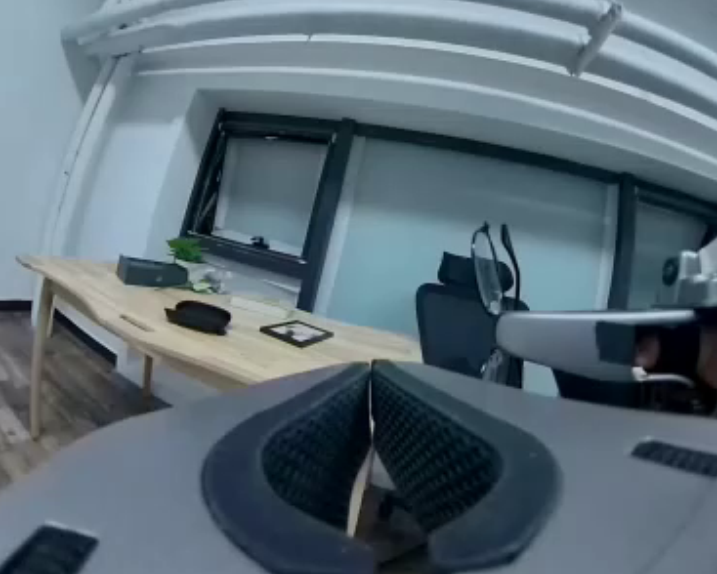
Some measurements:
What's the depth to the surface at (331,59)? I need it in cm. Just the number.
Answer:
124
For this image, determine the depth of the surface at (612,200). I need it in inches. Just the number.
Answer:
53
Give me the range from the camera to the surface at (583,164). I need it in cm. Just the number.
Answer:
132
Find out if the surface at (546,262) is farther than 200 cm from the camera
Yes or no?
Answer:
no
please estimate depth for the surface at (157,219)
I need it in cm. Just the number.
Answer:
152
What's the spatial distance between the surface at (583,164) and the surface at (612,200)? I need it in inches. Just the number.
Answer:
11
